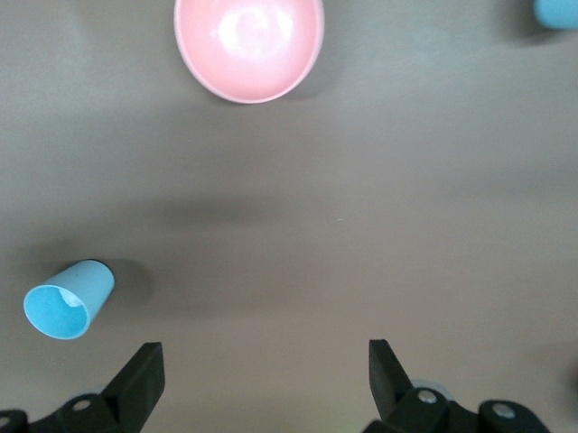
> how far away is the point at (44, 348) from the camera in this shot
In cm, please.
53.9cm
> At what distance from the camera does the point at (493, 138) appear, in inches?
15.5in
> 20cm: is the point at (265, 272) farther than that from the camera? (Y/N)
Y
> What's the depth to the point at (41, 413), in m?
0.590m
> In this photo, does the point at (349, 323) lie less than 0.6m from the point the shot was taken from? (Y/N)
Y
